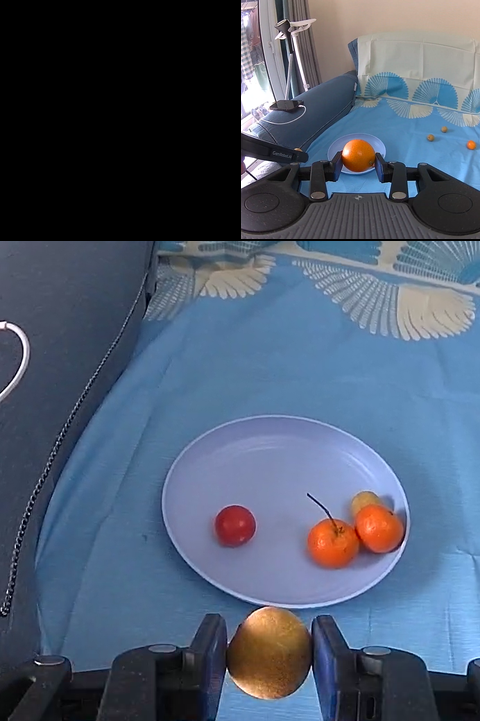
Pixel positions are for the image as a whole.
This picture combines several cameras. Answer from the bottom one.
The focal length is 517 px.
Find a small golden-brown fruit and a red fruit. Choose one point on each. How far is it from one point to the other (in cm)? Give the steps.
Small golden-brown fruit: pixel (269, 653), depth: about 12.8 cm
Red fruit: pixel (235, 525), depth: about 38.7 cm
Difference across the image: about 3.5 cm
Depth difference = 38.7 - 12.8 = 25.9 cm
Distance = sqrt(difference across the image^2 + depth difference^2) = sqrt(3.5^2 + 25.9^2) = 26.1 cm
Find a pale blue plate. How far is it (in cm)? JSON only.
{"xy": [217, 455], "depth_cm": 44.7}
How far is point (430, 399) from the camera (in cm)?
54.2
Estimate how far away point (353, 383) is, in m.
0.548
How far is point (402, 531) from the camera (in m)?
0.388
